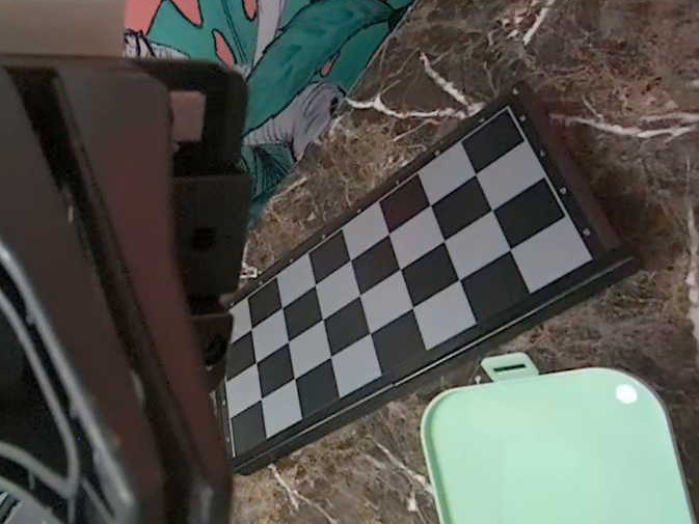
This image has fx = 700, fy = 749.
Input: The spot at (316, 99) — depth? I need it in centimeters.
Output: It's roughly 72.4 cm from the lens.
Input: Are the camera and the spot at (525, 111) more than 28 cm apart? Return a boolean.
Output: true
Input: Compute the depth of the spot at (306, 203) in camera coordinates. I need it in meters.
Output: I'd say 0.638 m.
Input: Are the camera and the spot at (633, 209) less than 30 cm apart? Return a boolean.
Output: false
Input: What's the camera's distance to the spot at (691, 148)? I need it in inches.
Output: Somewhere near 18.4 in.
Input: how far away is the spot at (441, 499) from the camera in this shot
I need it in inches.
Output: Looks like 15.2 in.
